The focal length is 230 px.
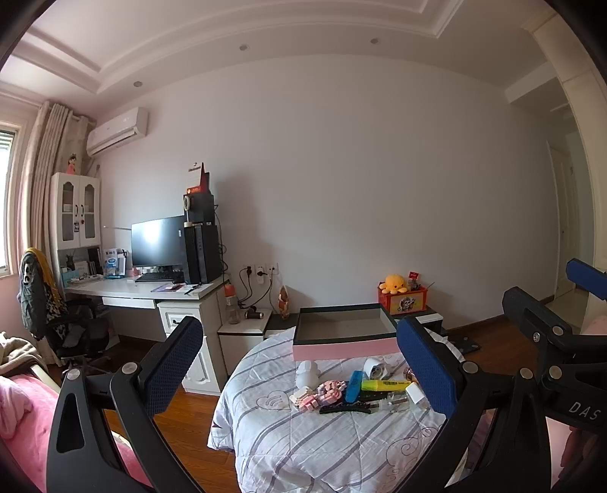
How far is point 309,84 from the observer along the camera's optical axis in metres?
1.56

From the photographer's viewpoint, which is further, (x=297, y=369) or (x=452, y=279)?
(x=452, y=279)

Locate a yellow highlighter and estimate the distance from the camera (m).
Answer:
[383,385], 0.365 m

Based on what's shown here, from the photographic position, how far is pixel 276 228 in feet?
5.42

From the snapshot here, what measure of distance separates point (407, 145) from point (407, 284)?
3.593 feet

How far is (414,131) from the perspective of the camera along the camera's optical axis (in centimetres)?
155.7

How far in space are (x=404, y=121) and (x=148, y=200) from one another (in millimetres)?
2248

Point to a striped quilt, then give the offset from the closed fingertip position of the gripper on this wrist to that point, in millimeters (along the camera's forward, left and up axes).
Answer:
(303, 447), offset (131, -10, -268)

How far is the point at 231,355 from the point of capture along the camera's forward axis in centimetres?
134.9

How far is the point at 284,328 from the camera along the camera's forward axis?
142.2cm

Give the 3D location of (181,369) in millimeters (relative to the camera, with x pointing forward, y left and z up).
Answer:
(82, 50, -52)

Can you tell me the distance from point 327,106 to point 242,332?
173.4 centimetres

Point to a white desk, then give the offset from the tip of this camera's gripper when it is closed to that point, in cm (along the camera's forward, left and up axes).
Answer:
[144, 290], offset (114.1, 99.6, -23.0)

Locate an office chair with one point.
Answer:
(72, 326)

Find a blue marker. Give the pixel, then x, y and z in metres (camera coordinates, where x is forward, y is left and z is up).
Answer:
[353,385], at (0.379, -0.106, -0.255)

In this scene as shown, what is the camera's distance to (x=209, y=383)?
3.991 ft

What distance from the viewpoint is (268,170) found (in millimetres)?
1628

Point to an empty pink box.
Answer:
(343, 333)

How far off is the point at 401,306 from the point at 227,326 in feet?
3.81

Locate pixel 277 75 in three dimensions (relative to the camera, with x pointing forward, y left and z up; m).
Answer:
(1.567, 0.165, 1.463)

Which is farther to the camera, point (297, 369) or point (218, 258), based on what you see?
point (218, 258)

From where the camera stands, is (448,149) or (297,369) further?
(448,149)

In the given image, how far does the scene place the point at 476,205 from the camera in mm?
1571
